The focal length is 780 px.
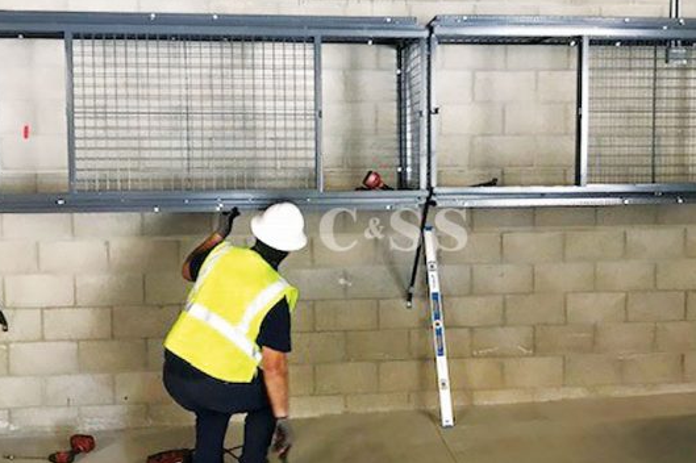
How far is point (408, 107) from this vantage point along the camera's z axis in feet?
13.2

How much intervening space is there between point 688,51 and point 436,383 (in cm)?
232

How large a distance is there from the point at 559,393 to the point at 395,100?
189cm

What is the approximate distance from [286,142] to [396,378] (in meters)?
1.41

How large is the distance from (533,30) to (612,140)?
3.36 feet

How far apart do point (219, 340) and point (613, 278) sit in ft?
7.77

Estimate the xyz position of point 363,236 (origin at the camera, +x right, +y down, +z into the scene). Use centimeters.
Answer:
(9, 2, 421)

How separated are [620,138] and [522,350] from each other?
130cm

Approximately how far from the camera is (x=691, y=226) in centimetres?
436

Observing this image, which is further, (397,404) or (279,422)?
(397,404)

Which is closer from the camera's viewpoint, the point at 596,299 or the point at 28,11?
the point at 28,11

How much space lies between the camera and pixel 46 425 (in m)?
4.16

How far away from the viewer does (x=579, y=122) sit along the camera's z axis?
3.56m

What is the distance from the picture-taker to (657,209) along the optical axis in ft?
14.3

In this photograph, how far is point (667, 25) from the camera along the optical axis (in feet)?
11.8

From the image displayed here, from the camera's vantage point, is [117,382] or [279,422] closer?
[279,422]

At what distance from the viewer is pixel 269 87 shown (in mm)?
4064

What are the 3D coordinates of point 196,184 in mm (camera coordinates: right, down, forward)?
(-775, -241, 4071)

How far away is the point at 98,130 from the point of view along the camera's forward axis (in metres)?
4.02

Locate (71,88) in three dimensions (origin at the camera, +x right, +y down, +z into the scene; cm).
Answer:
(-118, -61, 342)

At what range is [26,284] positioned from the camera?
162 inches
